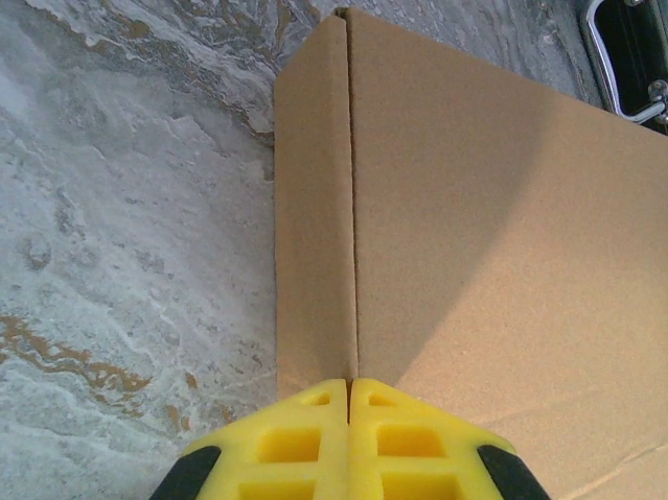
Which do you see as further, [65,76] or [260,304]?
[260,304]

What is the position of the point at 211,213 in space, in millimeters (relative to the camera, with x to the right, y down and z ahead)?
(-34, -10, 116)

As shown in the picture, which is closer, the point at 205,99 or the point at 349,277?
the point at 349,277

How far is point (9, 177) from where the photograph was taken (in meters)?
0.089

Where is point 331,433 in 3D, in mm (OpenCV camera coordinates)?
(0, 30, 67)

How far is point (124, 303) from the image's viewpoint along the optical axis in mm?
100

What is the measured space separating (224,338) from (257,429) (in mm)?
50

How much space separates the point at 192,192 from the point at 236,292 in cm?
3.1

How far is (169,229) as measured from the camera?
4.27 inches

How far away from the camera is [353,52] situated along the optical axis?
99 millimetres

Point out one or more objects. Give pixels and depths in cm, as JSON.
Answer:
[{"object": "metal handle", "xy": [605, 65], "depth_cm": 29.8}]

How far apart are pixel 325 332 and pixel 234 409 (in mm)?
40

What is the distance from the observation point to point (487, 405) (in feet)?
0.378

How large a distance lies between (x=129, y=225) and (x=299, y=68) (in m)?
0.061

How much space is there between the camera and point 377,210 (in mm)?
99

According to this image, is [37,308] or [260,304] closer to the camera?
[37,308]

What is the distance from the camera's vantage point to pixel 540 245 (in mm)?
130

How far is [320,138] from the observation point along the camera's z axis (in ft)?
0.332
